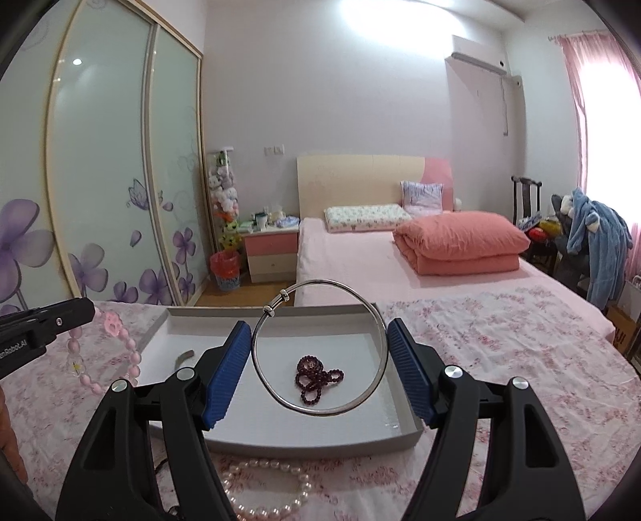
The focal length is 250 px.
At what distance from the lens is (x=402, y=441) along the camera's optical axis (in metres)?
0.153

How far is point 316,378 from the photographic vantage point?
0.248 meters

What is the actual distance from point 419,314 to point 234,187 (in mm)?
2156

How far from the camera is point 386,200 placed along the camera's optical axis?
2.159 m

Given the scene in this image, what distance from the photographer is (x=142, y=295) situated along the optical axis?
46.43 inches

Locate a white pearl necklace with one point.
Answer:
(272,489)

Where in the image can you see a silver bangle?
[380,344]

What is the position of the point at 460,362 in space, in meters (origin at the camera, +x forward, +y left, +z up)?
(0.252, -0.174, -0.126)

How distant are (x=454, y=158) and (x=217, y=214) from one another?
2372mm

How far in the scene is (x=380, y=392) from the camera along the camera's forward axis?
9.07 inches

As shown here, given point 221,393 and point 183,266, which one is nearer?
point 221,393

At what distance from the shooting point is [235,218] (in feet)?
6.878

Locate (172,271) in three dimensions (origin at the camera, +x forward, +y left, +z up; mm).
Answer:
(1498, 1025, -80)

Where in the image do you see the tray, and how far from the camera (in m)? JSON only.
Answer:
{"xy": [281, 441], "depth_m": 0.180}

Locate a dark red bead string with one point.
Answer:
(316,375)

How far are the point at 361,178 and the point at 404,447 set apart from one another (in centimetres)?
215.0

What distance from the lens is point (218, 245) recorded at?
226.0 centimetres

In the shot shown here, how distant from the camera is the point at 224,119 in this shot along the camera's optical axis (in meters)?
1.904

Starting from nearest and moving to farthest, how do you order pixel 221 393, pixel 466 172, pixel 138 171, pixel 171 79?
pixel 221 393, pixel 138 171, pixel 171 79, pixel 466 172

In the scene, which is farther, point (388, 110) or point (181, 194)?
point (388, 110)

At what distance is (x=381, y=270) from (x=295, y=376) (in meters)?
1.030
